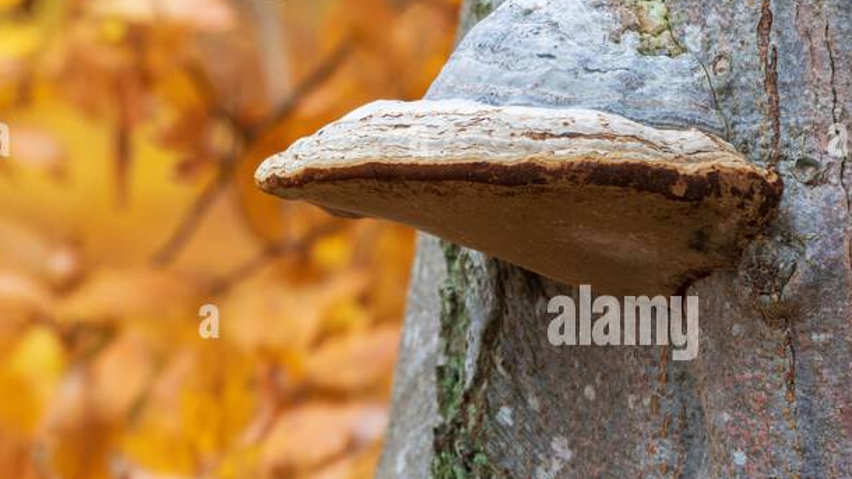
> Does the fungus cap located at (538, 186) fall at a range of less than 0.49 m from the camera? Write 1 for yes and 0 for no.
0
> Work out how far the spot at (395, 180) is from the camera's viewpoint. Answer in a sentence.
I'd say 0.835 m.
> How far is the spot at (632, 192) from where the picture was taken? Answer in a sentence.
I'd estimate 0.825 m.
> Depth estimate for the spot at (559, 423), please. Tell me briefly.
Looks like 0.951 m.
